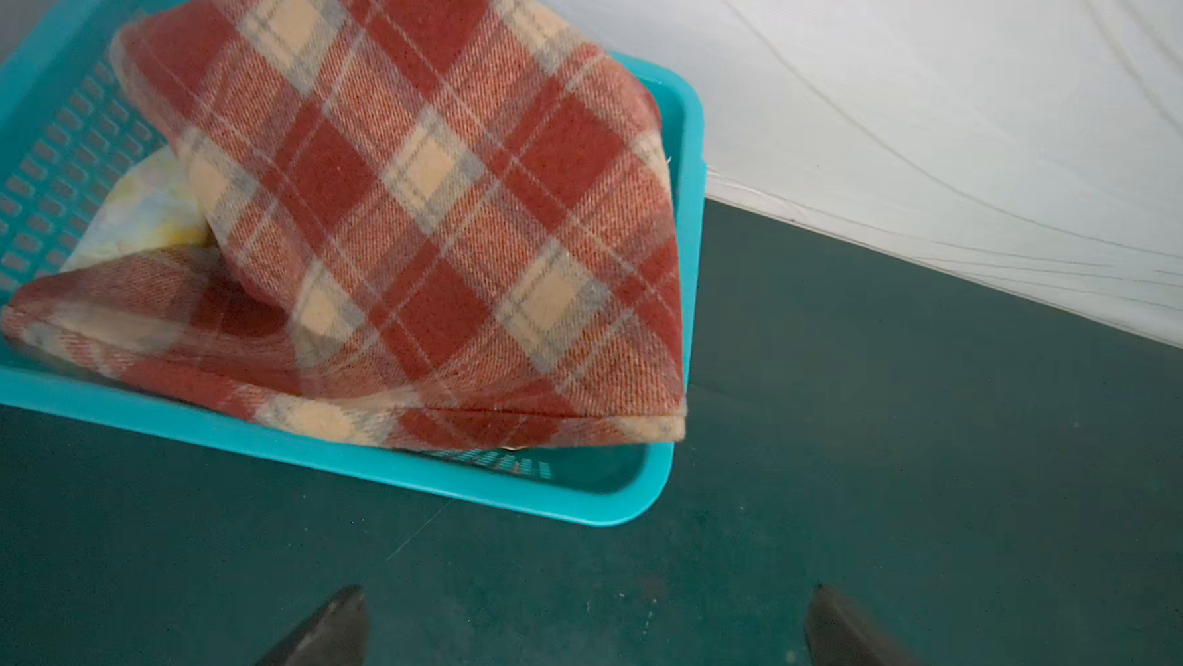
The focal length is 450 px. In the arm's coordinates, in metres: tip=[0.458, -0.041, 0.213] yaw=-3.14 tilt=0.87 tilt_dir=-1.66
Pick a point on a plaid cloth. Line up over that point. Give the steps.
Plaid cloth: at (434, 295)
Spot straight below the gripper: (544, 586)
Gap right in the picture ≈ -0.063 m
Gap up in the picture ≈ 0.127 m
Picture right, in the arm's axes = (cos(yaw), sin(yaw)) = (cos(-3.14), sin(-3.14)) = (-1.000, -0.002)
Picture up, in the arm's axes = (-sin(yaw), cos(yaw)) = (0.002, -1.000)
Move = gap right * picture right + gap up * picture up = -0.063 * (-1.000, -0.002) + 0.127 * (0.002, -1.000) = (0.063, -0.127) m
Goal = tip + move = (0.458, -0.041) + (0.063, -0.127) = (0.521, -0.168) m
Distance to move = sqrt(0.063^2 + (-0.127)^2) = 0.142 m
Lined up already (within 0.02 m)? 0.142 >= 0.02, so no
